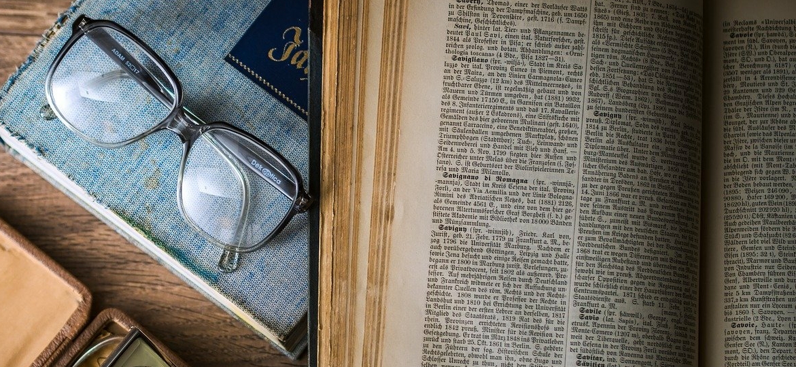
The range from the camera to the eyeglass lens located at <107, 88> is 39.3 cm.
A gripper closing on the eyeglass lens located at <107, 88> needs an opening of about 5.4 cm.
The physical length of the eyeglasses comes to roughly 13.6 cm.
